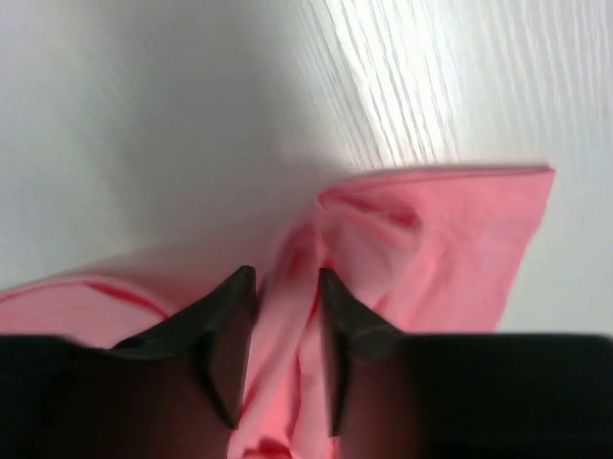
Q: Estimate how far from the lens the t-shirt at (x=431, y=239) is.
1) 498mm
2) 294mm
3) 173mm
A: 3) 173mm
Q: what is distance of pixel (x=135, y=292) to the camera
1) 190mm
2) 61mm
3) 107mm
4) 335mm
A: 1) 190mm
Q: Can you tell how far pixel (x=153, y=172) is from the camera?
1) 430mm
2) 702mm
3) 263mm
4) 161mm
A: 4) 161mm
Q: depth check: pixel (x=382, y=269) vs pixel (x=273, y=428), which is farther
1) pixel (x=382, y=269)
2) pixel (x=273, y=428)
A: 2) pixel (x=273, y=428)
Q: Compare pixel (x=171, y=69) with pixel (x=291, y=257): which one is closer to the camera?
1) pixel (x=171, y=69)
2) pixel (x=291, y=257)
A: 1) pixel (x=171, y=69)
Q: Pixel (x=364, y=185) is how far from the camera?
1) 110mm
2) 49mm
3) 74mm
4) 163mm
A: 4) 163mm
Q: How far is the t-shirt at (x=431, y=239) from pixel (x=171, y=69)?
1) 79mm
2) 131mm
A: 2) 131mm
